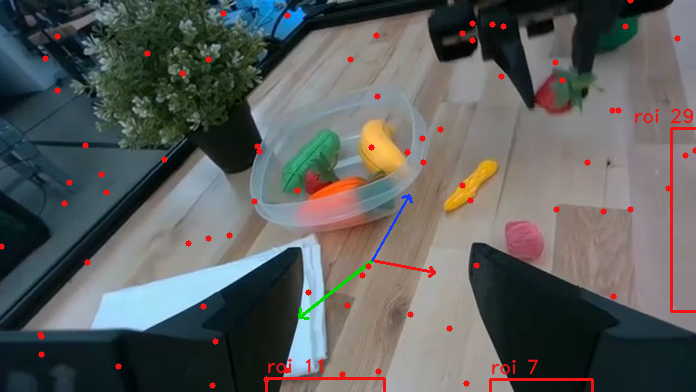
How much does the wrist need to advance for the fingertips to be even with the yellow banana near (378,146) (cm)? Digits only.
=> 24.5
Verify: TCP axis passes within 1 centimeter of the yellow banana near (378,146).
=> No.
